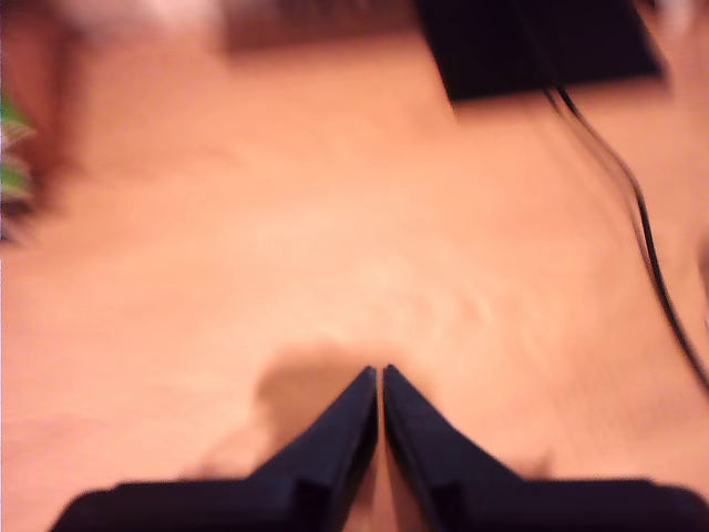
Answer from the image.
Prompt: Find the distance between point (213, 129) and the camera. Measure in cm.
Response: ~38.8 cm

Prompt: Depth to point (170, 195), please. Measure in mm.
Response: ~357 mm

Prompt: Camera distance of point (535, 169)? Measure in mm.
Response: ~370 mm

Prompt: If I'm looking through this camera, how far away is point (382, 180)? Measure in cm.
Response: ~36.5 cm

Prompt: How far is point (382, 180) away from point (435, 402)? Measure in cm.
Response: ~16.5 cm

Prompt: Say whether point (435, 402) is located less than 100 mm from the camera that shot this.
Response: no

